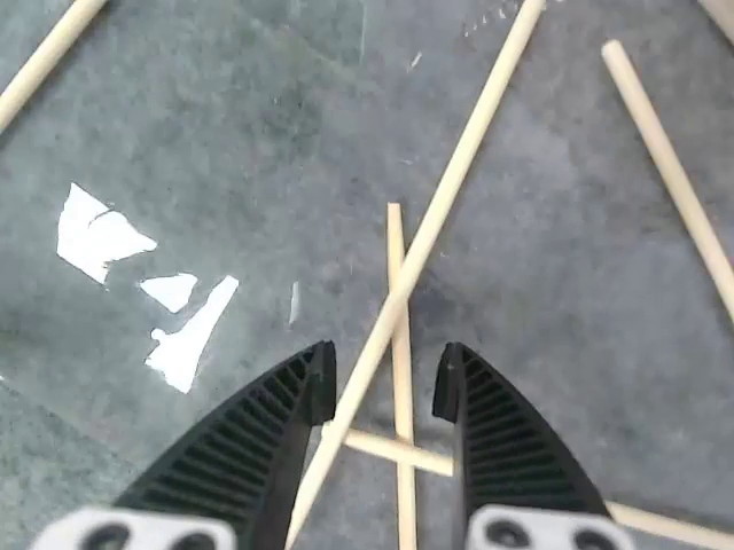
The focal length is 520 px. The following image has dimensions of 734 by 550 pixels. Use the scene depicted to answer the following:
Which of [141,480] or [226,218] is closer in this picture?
[141,480]

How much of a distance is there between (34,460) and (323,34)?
0.545 ft

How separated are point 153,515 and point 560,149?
0.467ft

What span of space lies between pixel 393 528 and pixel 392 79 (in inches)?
5.76

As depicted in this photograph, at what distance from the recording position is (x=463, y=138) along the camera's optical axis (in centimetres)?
15.8

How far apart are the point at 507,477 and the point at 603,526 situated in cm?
1.7

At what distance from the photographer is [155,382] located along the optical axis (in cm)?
16.8

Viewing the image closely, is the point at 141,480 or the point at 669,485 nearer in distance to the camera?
the point at 141,480

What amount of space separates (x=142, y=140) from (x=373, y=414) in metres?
0.11

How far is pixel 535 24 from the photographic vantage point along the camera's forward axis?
0.15 m

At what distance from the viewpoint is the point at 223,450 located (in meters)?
0.09

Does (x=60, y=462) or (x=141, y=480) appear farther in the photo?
(x=60, y=462)

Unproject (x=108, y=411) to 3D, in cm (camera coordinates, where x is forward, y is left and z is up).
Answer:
(16.9, 8.8, -4.4)

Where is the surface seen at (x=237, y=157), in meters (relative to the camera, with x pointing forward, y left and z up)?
(0.160, 0.044, 0.037)

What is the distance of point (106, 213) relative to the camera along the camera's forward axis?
0.16 metres

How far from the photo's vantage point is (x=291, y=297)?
6.48 inches

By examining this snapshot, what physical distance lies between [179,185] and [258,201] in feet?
0.08

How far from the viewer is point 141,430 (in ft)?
0.56

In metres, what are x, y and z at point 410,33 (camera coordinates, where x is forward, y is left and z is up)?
(0.156, -0.009, 0.073)

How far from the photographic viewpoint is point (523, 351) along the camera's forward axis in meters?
0.17

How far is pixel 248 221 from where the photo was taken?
162 millimetres
